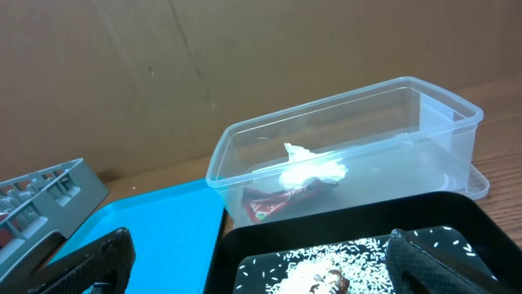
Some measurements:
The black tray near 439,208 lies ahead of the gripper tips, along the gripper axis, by 6.0 inches.
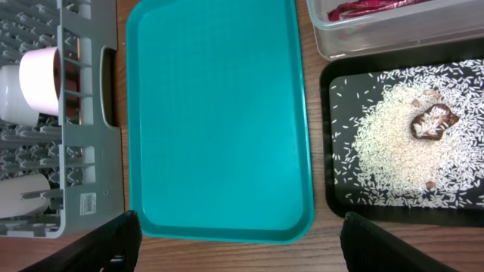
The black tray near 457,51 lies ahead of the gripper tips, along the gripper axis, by 8.6 inches.
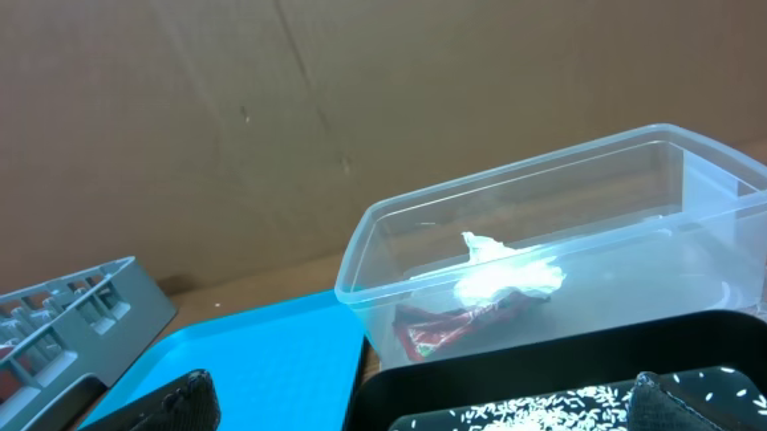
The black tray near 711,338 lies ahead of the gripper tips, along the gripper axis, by 6.0 inches.
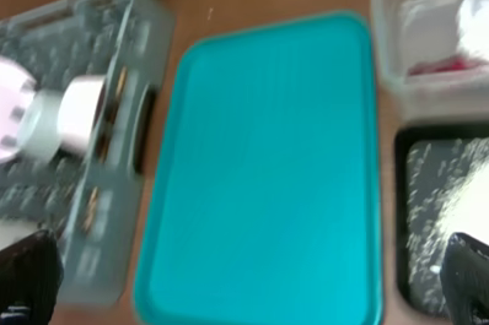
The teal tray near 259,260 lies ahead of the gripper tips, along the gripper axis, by 10.8 inches.
